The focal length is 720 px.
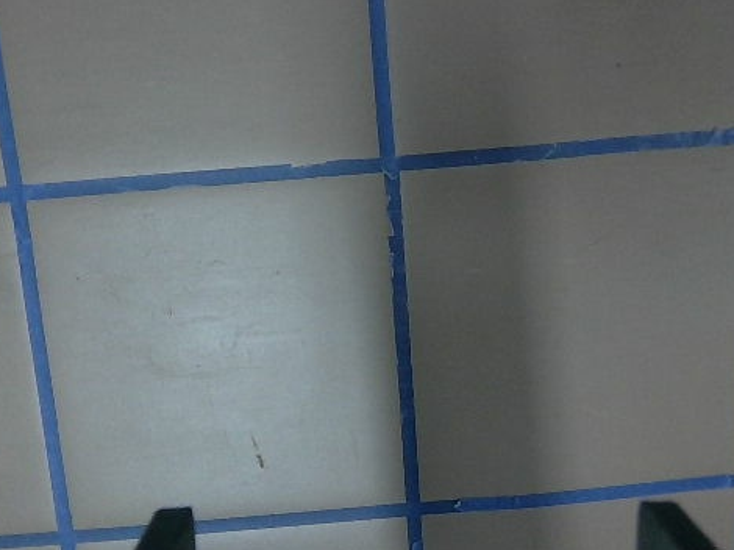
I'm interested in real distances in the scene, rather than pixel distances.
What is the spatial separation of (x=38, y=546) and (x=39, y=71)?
12.68 inches

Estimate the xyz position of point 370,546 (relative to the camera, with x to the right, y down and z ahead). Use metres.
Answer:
(0.003, 0.190, 0.513)

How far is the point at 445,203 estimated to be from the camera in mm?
468

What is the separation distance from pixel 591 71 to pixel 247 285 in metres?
0.259

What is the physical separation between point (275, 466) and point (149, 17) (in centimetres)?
30.4

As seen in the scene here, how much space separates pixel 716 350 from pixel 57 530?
1.540 feet

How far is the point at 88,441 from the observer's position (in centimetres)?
49.0

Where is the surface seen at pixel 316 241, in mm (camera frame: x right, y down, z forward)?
(-33, -22, 470)

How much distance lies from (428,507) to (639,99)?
0.308 m

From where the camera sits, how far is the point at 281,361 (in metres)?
0.485

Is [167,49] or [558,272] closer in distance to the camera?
[167,49]

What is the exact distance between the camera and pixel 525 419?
1.639 feet

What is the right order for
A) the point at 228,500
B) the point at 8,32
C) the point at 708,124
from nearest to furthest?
1. the point at 8,32
2. the point at 708,124
3. the point at 228,500

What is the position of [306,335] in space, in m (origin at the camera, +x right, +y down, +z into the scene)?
(-0.040, 0.040, 0.482)

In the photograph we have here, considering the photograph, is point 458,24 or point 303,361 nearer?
point 458,24

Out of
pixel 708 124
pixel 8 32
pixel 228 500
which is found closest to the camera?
pixel 8 32

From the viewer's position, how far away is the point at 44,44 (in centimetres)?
43.8

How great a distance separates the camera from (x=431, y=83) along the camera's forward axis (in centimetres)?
45.3

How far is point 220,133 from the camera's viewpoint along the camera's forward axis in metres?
0.454

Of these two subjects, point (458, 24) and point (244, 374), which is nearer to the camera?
point (458, 24)

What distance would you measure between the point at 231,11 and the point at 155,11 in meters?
0.047

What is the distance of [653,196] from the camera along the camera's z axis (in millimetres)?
473

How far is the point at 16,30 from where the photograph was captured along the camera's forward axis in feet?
1.430
